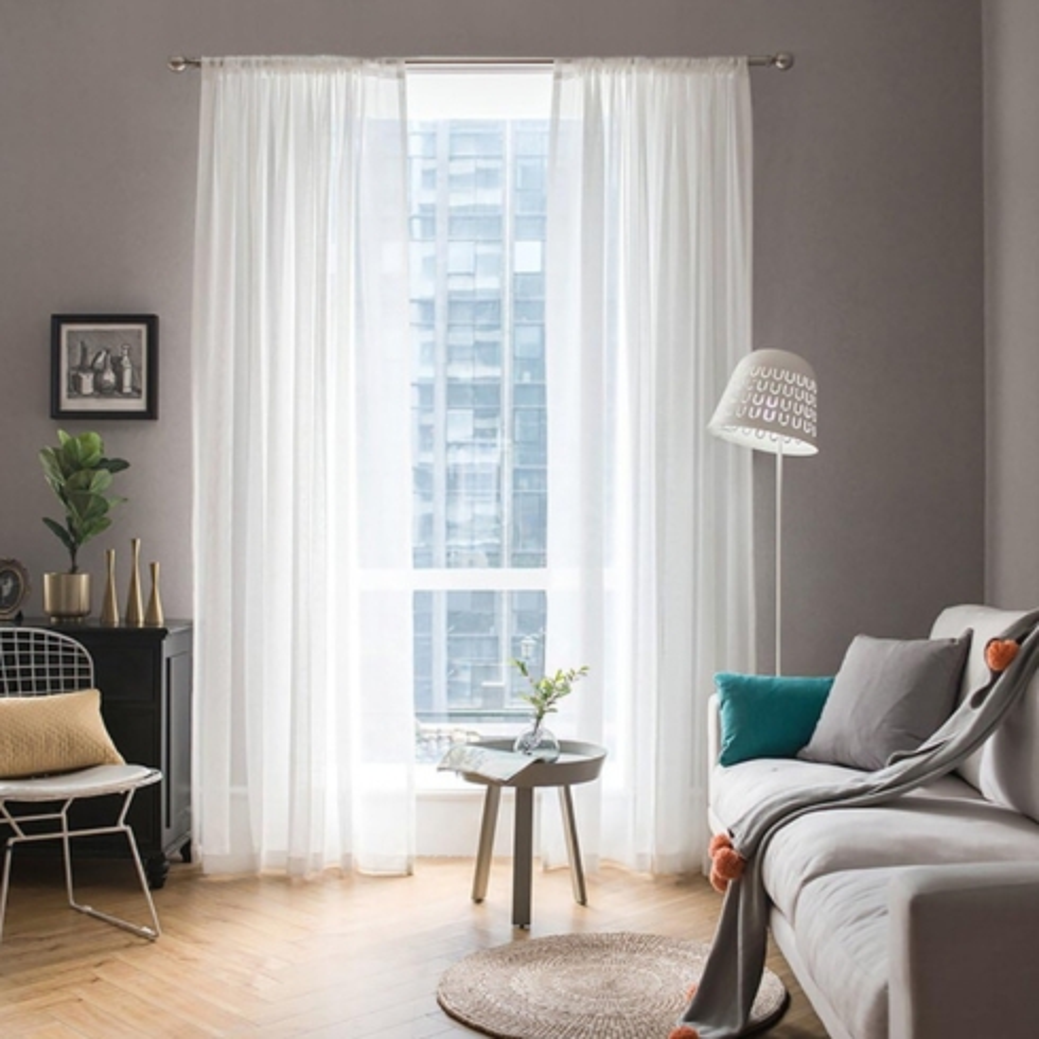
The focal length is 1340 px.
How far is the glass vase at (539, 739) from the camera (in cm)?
385.2
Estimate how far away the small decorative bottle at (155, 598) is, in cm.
427.3
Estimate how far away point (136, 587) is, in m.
4.271
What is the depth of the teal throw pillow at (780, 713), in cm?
371.7
